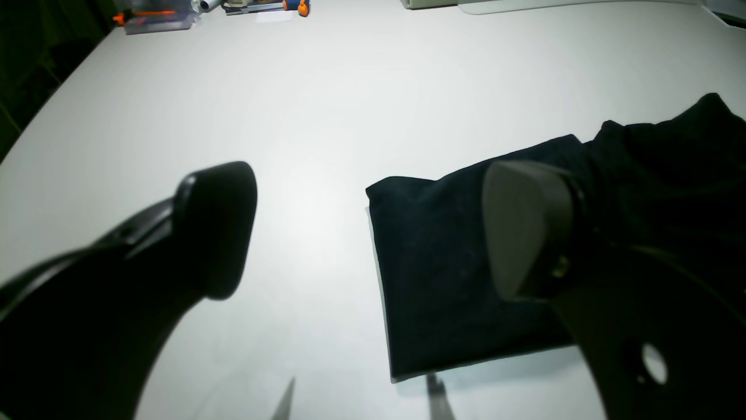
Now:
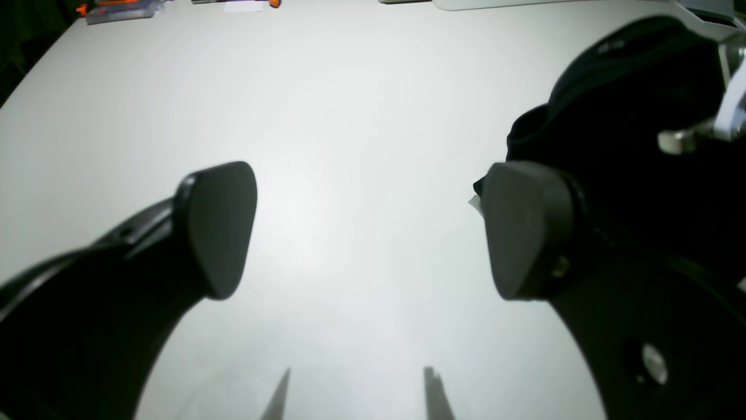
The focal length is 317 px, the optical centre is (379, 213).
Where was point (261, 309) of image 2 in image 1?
[275, 310]
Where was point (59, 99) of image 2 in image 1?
[99, 106]
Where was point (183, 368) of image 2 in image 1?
[201, 364]
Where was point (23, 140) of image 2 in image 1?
[65, 144]
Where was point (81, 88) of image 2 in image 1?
[118, 95]
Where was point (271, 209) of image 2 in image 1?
[289, 213]
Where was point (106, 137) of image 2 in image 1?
[140, 142]
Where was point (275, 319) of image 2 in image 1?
[288, 320]
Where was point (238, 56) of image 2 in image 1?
[262, 64]
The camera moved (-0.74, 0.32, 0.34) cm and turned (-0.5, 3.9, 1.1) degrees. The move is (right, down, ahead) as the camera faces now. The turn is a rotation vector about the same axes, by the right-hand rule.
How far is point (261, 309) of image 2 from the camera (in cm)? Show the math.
Match in image 1: (275, 310)
Lens distortion: small
With the camera's turn undone = (275, 310) rotated by (0.5, -3.9, -1.1) degrees = (253, 312)
Shift in x = 253 − 261 = -8 px, too small to triangulate
Depth by eye ≈ 25.2 cm
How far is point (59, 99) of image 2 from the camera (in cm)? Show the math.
Match in image 1: (99, 106)
Lens distortion: small
With the camera's turn undone = (99, 106) rotated by (0.5, -3.9, -1.1) degrees = (55, 102)
Shift in x = 55 − 59 = -4 px, too small to triangulate
Depth by eye ≈ 46.3 cm
